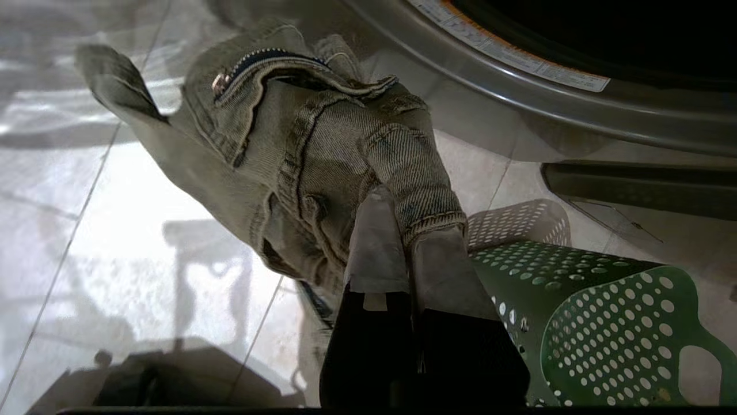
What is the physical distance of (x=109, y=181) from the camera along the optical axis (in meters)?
0.58

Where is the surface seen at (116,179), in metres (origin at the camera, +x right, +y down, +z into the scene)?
(-0.403, -0.044, 0.587)

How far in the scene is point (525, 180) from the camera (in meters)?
0.78

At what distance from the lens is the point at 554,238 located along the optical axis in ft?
2.63

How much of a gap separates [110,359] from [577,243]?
92.9cm

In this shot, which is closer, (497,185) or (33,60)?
(33,60)

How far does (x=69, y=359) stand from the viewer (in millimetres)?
606

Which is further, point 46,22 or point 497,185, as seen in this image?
point 497,185

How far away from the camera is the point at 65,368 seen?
60.6 centimetres

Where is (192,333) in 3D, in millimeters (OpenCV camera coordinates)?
(-314, 221, 652)

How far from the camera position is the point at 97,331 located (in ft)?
2.00

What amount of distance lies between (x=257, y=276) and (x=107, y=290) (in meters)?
0.24

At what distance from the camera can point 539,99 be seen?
0.38 m

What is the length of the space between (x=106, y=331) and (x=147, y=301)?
79mm

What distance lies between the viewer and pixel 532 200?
0.79 metres

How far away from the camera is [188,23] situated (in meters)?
0.58

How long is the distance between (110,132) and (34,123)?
9.8cm

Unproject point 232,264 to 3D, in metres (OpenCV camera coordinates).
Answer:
(-0.243, 0.100, 0.654)

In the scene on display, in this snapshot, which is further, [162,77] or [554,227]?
[554,227]

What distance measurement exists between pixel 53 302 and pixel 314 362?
1.456 ft

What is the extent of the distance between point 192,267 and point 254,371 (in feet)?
0.75
